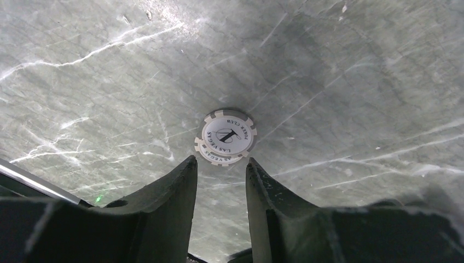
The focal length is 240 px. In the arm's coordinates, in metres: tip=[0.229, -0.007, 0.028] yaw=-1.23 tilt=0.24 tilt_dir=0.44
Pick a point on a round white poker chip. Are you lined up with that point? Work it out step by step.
Round white poker chip: pixel (227, 133)
Spot straight below the gripper: (223, 142)
Offset right in the picture ≈ 0.004 m
Offset up in the picture ≈ 0.007 m
Picture right, in the arm's axes = (cos(yaw), sin(yaw)) = (cos(-1.23), sin(-1.23)) = (0.334, -0.942)
Picture up, in the arm's axes = (-sin(yaw), cos(yaw)) = (0.942, 0.334)
Move = offset right * picture right + offset up * picture up = 0.004 * (0.334, -0.942) + 0.007 * (0.942, 0.334) = (0.008, -0.001) m
Target = tip + move = (0.229, -0.007) + (0.008, -0.001) = (0.237, -0.008) m
Length of the move = sqrt(0.008^2 + (-0.001)^2) = 0.008 m
Lined up (within 0.02 m)? 0.008 < 0.02, so yes
